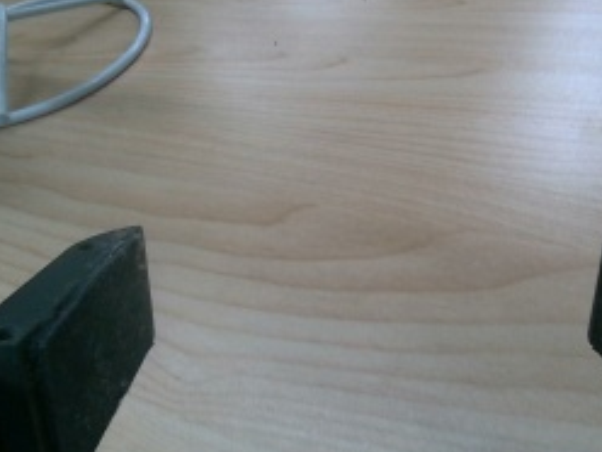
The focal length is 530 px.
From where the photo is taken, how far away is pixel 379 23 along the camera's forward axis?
27.2 cm

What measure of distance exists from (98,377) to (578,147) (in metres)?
0.183

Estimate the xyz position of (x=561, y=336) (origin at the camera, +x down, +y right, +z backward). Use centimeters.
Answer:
(3.2, 7.4, -14.6)

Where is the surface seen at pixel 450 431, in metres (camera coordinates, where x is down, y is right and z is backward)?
(0.053, 0.039, -0.135)

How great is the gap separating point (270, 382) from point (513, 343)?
0.231 ft

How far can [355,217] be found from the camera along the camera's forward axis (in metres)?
0.188

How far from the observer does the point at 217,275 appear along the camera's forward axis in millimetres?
181

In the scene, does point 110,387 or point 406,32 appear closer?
point 110,387

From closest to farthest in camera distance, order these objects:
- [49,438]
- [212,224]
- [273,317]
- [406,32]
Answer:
[49,438]
[273,317]
[212,224]
[406,32]

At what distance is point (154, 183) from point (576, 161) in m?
0.163

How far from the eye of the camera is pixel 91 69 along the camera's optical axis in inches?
11.26

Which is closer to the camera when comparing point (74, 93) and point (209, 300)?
point (209, 300)

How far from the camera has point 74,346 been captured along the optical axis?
71 millimetres

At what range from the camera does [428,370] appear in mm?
147

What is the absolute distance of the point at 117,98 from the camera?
26.3cm

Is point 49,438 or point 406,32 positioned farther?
point 406,32

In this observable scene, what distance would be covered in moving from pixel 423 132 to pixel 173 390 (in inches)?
5.28

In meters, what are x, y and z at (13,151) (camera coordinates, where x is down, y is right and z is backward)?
(-0.034, -0.131, -0.248)

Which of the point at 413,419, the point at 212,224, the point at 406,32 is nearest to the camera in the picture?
the point at 413,419

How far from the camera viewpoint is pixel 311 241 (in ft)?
0.604

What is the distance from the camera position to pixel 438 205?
18.5 cm

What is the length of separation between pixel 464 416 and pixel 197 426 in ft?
0.238

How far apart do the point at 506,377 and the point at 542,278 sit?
0.119 ft
